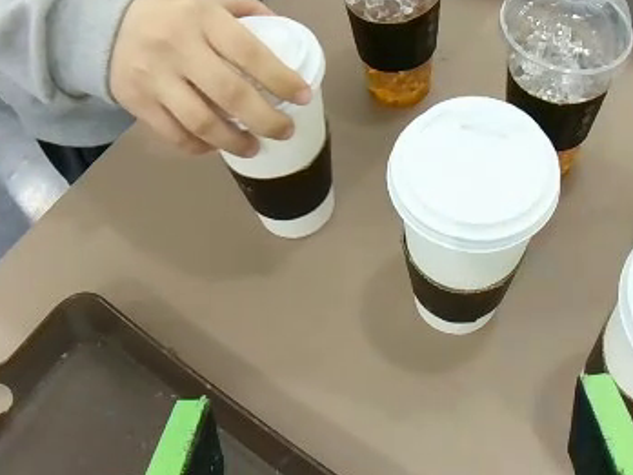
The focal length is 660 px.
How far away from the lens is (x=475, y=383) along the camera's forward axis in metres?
0.438

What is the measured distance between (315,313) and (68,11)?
268mm

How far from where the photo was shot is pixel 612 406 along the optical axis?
0.386 feet

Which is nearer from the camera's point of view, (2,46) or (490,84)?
(2,46)

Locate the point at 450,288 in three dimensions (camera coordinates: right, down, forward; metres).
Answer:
(0.079, 0.030, 0.383)

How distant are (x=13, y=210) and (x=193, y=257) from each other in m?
1.353

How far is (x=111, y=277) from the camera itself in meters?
0.512

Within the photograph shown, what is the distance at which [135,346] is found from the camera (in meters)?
0.465

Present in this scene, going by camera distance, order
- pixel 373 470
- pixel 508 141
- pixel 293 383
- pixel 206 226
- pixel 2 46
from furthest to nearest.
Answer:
pixel 206 226 > pixel 293 383 > pixel 373 470 > pixel 2 46 > pixel 508 141

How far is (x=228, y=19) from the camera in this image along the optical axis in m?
0.347

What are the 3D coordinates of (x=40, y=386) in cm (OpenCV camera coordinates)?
(-21.0, 11.7, 46.8)

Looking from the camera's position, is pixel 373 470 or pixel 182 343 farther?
pixel 182 343

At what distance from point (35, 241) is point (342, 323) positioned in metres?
0.277

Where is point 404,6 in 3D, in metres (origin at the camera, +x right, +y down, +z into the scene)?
(0.064, -0.164, 0.448)

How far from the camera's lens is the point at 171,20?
0.345 m

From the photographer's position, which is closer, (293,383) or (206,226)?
(293,383)

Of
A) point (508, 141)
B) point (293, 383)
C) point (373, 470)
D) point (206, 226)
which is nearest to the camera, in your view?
point (508, 141)

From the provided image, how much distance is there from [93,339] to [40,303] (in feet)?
0.212

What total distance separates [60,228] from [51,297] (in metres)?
0.066

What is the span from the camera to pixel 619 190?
0.497 metres

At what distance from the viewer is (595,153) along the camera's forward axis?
0.516 m

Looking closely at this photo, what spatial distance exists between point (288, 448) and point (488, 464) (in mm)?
132

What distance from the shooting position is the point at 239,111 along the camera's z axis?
1.140ft
